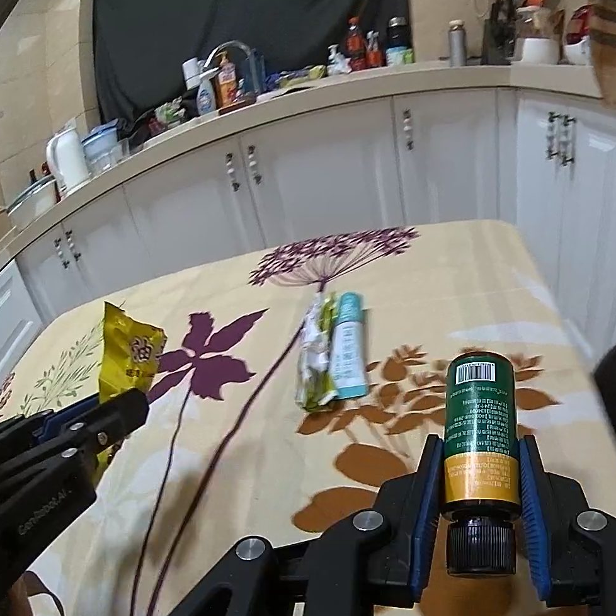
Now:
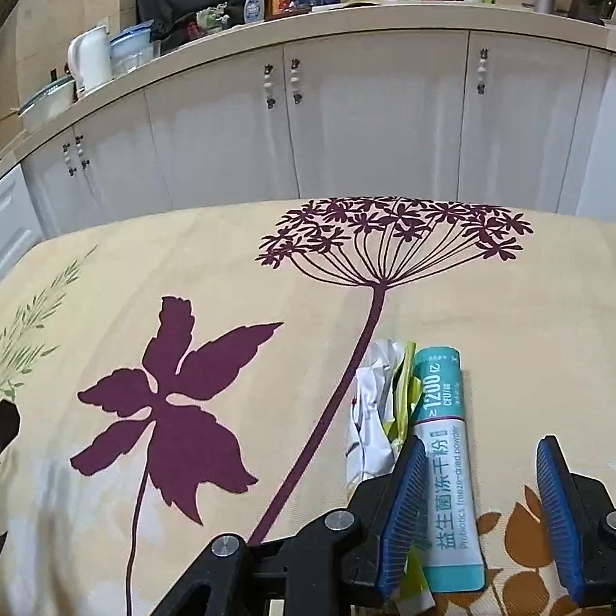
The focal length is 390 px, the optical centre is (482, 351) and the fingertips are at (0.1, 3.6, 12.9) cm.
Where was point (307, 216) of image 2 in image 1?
[277, 255]
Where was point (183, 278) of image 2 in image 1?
[199, 304]
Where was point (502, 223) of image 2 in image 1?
[399, 235]
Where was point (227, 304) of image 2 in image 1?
[233, 308]
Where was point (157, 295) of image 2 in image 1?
[185, 315]
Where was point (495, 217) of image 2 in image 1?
[395, 233]
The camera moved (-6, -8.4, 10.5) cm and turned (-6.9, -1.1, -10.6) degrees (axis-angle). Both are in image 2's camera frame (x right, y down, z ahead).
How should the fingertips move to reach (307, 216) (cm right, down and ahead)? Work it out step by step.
Same point in image 1: (277, 255)
Lens distortion: too large to triangulate
Depth by eye: about 23.2 cm
Right of the camera: about -11.8 cm
Down from the camera: about -9.1 cm
Offset = (right, down, depth) - fingertips = (-11.8, -9.1, 23.2) - (0.1, 3.6, 12.9) = (-11.9, -12.7, 10.3) cm
Between the fingers? no
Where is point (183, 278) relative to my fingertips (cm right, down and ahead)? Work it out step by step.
Same point in image 1: (199, 304)
Lens distortion: too large to triangulate
Depth by eye: about 18.6 cm
Right of the camera: about -18.6 cm
Down from the camera: about -4.5 cm
Offset = (right, down, depth) - fingertips = (-18.6, -4.5, 18.6) - (0.1, 3.6, 12.9) = (-18.7, -8.1, 5.7) cm
Between the fingers? no
